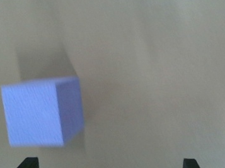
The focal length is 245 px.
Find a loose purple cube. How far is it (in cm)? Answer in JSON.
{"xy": [42, 111], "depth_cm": 23.8}
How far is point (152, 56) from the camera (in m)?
0.269
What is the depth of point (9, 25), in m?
0.294
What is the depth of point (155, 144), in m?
0.284
